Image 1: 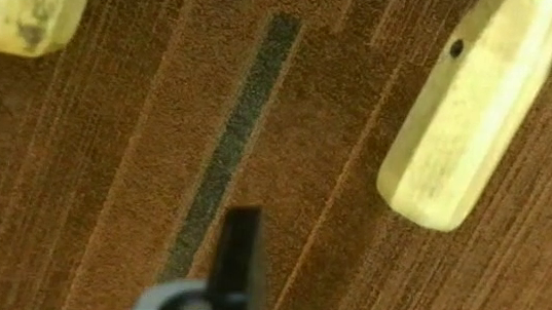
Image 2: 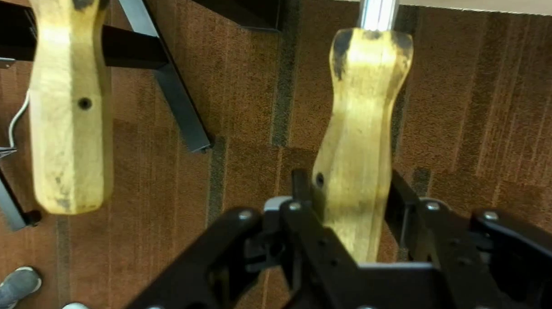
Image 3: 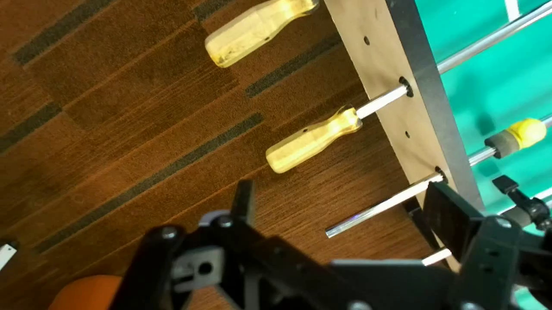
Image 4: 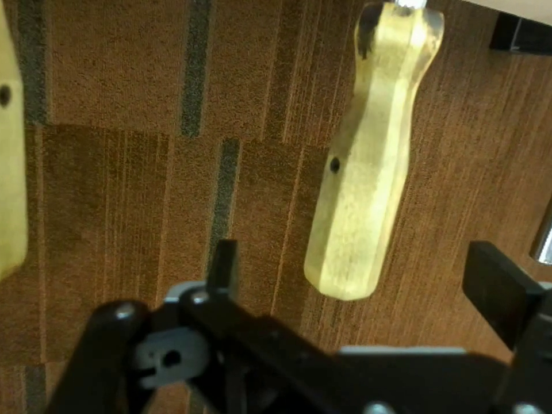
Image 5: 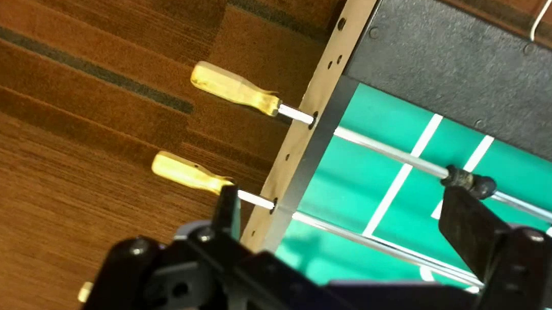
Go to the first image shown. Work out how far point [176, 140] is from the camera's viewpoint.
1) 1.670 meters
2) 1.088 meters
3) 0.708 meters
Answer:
2
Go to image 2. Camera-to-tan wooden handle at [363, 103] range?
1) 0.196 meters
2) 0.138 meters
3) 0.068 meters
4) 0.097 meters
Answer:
2
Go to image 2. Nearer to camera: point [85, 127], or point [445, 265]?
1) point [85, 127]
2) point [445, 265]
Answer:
2
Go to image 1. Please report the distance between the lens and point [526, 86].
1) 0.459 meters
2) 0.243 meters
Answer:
2
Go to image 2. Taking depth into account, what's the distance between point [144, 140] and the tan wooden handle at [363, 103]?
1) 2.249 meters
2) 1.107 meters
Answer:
2
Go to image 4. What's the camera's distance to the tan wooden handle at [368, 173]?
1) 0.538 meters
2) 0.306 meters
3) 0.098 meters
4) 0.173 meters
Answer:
4
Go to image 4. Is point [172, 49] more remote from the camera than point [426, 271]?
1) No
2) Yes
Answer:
1
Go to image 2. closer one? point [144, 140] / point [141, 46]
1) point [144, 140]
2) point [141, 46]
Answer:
2
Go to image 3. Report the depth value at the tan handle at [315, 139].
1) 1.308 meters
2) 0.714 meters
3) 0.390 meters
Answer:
3
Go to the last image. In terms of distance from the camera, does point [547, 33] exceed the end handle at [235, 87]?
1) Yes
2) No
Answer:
1
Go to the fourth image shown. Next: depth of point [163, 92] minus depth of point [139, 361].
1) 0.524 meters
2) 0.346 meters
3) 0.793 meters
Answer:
3
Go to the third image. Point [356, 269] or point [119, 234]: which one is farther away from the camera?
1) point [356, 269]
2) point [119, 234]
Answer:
2
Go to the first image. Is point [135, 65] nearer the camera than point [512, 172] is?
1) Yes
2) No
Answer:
1
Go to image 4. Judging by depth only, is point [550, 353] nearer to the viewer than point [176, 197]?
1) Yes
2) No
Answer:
1
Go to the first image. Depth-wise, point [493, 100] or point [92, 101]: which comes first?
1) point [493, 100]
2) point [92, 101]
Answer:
1
